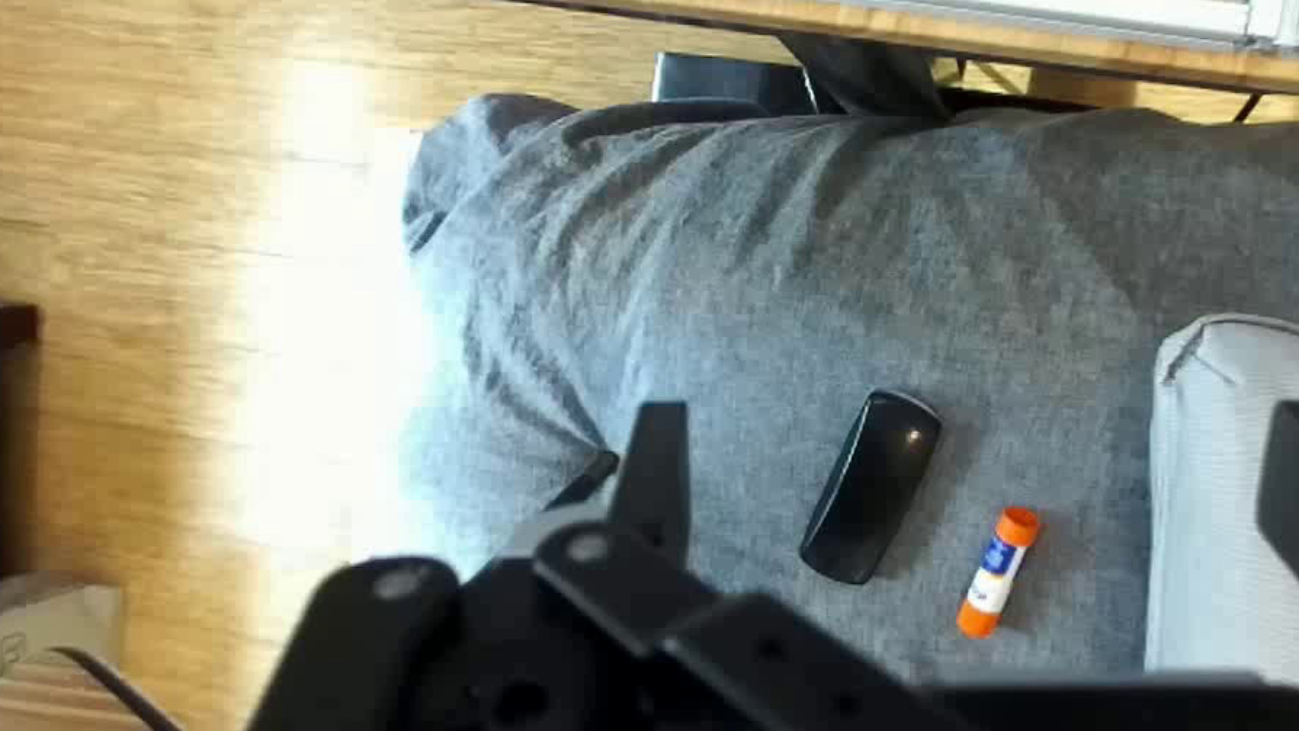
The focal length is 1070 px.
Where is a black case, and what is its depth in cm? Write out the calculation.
Location: (873, 486)
Edge pixels: (832, 471), (912, 507)
Apparent span = sqrt((912 - 832)^2 + (507 - 471)^2) = 88 px
Real span ≈ 6.5 cm
Depth = focal length * real span / apparent span = 1070 * 6.5 / 88 = 79.0 cm
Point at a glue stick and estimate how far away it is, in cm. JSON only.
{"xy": [997, 573], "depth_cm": 78.0}
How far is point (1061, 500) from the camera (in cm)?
77.8
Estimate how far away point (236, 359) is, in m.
1.54
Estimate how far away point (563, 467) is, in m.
0.93
